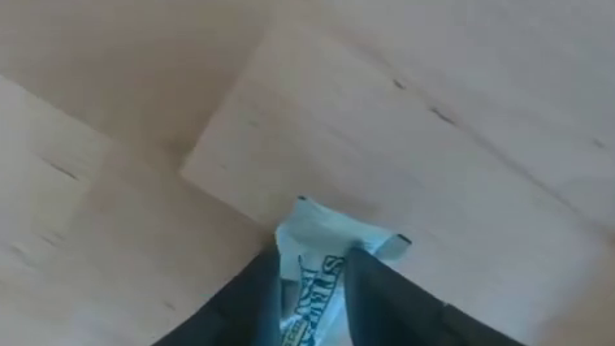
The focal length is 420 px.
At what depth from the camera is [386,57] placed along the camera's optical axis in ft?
0.289

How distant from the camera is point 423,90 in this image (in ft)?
0.300

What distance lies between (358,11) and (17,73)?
67 mm

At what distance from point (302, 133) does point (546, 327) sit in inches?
3.47

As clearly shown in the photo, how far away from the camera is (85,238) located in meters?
0.090

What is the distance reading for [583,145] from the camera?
0.101 metres

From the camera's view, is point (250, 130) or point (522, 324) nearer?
point (250, 130)

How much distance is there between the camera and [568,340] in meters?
0.121

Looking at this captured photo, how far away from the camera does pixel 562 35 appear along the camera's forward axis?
9.2 cm

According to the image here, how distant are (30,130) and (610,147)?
12.8 cm

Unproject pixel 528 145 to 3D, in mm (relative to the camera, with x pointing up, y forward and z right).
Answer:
(6, 99, 50)

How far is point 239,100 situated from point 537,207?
7.5 cm

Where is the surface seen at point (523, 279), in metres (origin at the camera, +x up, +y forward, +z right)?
(-0.027, 0.111, 0.056)

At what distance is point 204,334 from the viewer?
0.199 ft

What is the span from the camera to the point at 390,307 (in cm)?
7.8

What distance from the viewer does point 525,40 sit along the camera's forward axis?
3.60 inches

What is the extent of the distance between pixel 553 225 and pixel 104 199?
0.348ft

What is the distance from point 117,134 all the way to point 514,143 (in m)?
0.086

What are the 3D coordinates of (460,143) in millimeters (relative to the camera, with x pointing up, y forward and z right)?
(6, 97, 34)

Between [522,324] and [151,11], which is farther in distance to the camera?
[522,324]
